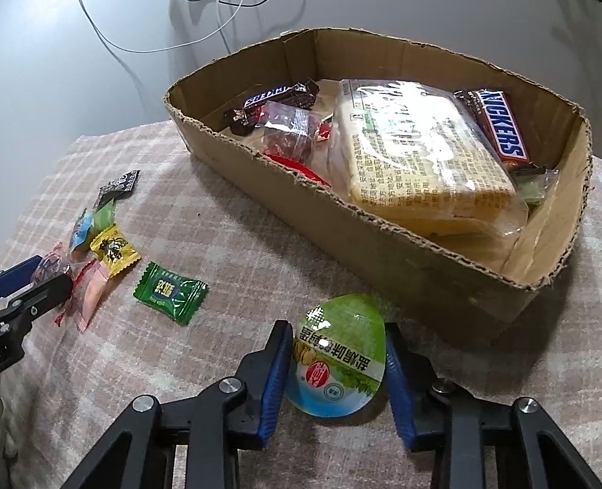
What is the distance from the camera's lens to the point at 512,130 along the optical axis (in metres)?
0.128

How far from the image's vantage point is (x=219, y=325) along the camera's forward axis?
0.452ft

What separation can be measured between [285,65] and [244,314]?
0.756 ft

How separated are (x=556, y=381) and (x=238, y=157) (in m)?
0.178

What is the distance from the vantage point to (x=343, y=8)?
427mm

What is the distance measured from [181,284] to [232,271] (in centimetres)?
3.0

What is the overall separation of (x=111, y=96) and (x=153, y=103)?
0.392 feet

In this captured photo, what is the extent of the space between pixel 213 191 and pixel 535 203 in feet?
0.674

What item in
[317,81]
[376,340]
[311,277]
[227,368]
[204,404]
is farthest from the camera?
[317,81]

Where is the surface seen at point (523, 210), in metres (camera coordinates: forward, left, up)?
(0.128, -0.122, 0.020)

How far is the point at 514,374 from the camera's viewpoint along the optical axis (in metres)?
0.095

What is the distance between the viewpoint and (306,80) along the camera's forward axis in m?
0.266

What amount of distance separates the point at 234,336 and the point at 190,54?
728mm

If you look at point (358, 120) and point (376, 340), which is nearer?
point (376, 340)

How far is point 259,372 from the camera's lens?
0.084 m

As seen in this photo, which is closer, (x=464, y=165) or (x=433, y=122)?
(x=464, y=165)

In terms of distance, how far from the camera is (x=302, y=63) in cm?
25.0

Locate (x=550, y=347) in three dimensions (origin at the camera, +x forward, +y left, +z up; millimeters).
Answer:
(95, -118, -49)

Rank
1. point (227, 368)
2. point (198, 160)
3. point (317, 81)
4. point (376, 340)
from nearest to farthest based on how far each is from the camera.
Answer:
point (376, 340) < point (227, 368) < point (198, 160) < point (317, 81)

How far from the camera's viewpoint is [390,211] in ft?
0.385

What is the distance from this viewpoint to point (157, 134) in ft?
0.901

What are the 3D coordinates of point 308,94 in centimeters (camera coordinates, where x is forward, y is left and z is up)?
(21.3, -0.3, 11.9)

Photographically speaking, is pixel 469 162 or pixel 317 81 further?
pixel 317 81
